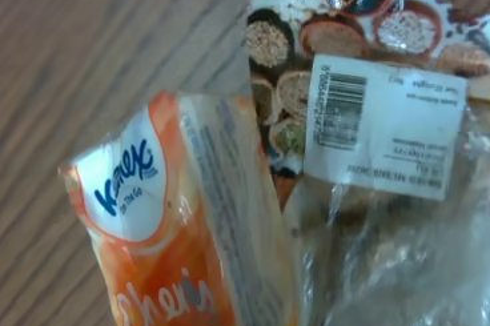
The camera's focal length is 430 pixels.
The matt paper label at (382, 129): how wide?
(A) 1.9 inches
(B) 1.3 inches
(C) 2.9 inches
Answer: (A)
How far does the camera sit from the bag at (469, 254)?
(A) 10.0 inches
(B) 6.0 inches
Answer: (B)
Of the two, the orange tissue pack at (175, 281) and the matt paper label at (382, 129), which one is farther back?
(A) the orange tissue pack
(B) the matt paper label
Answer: (B)
